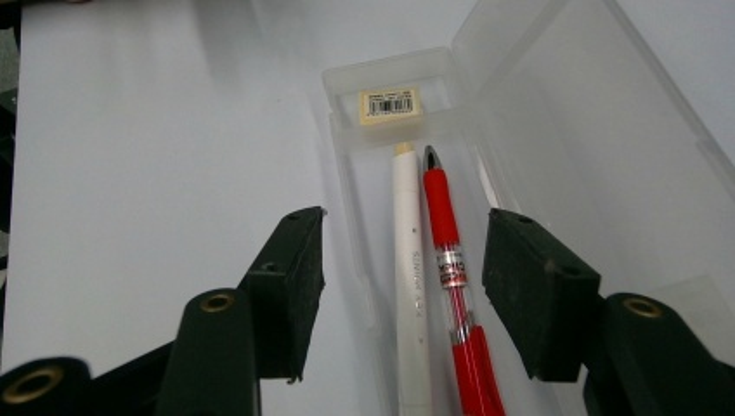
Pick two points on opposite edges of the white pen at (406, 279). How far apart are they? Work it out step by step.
Actual size: about 1.2 cm
Opposite edges: (396, 280), (423, 278)
Size in pixels = sqrt((423 - 396)^2 + (280 - 278)^2) = 27 px
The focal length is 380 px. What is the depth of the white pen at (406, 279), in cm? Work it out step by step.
Distance = focal length * actual size / size in pixels = 380 * 1.2 / 27 = 16.9 cm
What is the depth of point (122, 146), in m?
0.221
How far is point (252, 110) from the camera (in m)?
0.224
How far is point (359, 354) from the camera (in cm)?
16.3
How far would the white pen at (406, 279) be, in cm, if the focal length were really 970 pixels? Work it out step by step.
Distance = focal length * actual size / size in pixels = 970 * 1.2 / 27 = 43.1 cm
